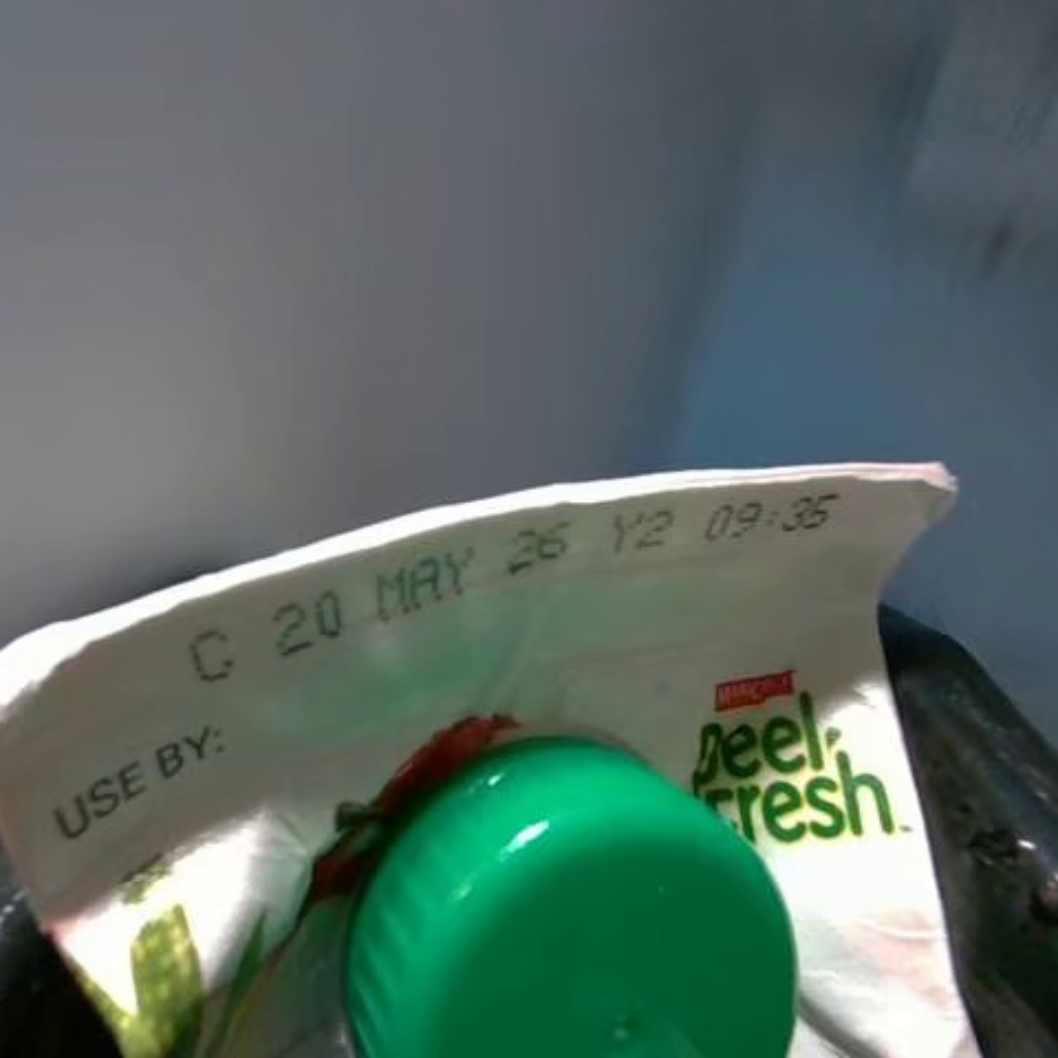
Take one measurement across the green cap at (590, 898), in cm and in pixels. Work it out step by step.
Real span ≈ 3.0 cm
Edge pixels: (364, 898), (779, 898)
Span in pixels = 779 - 364 = 415 px
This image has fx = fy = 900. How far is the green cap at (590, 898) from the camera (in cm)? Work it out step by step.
Depth = focal length × real span / span in pixels = 900 × 3.0 / 415 = 6.5 cm
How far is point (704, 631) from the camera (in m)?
0.074
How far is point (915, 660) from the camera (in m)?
0.076
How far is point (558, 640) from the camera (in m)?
0.069
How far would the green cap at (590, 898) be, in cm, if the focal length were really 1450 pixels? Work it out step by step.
Depth = focal length × real span / span in pixels = 1450 × 3.0 / 415 = 10.5 cm
